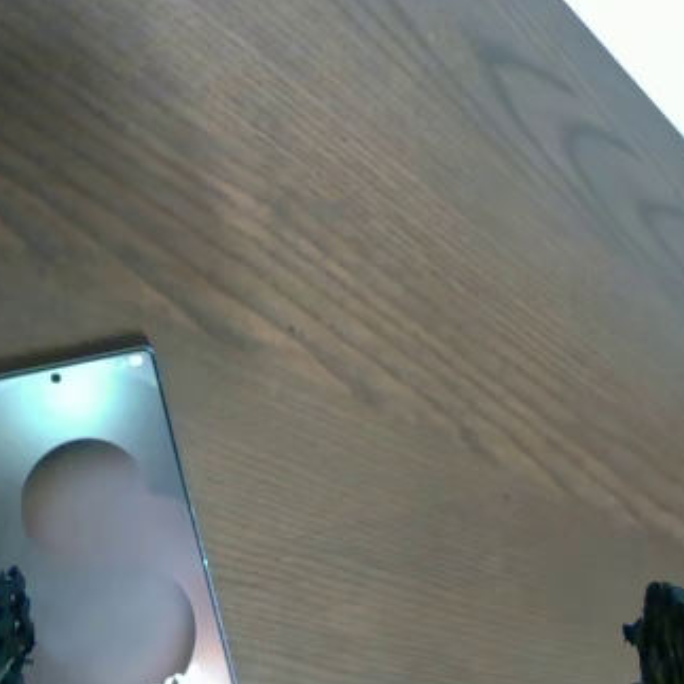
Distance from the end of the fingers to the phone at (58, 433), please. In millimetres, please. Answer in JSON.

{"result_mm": 182}

